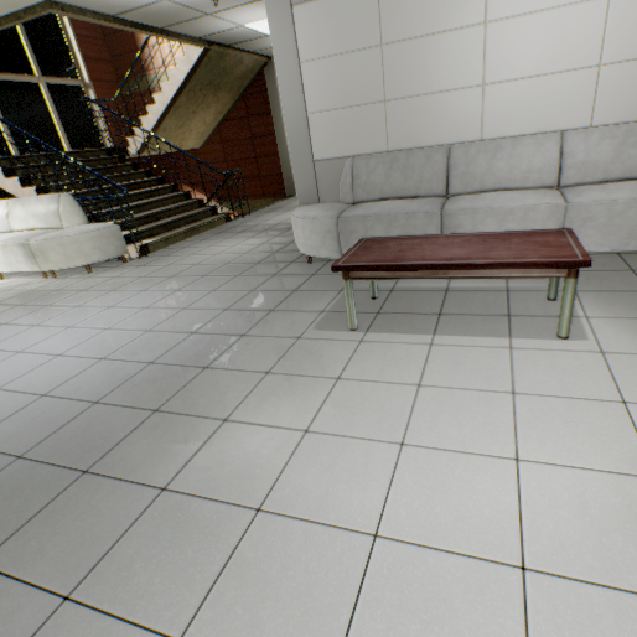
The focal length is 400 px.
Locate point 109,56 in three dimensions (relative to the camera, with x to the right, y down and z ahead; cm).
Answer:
(-585, -735, 1205)

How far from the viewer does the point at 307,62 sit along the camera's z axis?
4567 mm

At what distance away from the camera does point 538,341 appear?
248cm

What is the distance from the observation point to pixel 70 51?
11197mm

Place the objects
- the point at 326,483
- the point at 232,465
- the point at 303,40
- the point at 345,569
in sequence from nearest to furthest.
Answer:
1. the point at 345,569
2. the point at 326,483
3. the point at 232,465
4. the point at 303,40

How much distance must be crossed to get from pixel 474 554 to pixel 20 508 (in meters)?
1.98

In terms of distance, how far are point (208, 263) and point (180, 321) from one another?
2.09 m

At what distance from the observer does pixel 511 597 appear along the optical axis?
3.75 feet

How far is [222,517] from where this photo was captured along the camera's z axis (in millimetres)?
1613

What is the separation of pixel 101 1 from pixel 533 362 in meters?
6.94

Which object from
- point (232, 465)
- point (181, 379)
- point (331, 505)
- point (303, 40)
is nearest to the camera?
point (331, 505)

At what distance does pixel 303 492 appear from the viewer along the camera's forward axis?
1662 millimetres

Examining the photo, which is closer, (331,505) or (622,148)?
(331,505)

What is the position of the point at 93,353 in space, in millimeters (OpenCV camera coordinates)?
(-1844, 303, 3371)

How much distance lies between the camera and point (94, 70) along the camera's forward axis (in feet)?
38.2

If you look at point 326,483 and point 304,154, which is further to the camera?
point 304,154

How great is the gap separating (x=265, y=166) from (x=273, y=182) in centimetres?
46

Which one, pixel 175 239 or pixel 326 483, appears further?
pixel 175 239

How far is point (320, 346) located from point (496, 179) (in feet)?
8.88

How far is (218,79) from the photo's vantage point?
31.5 ft

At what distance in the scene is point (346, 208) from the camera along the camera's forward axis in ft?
14.8

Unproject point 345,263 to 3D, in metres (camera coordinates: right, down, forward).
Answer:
(0.20, -0.38, 2.84)

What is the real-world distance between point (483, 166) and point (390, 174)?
974mm
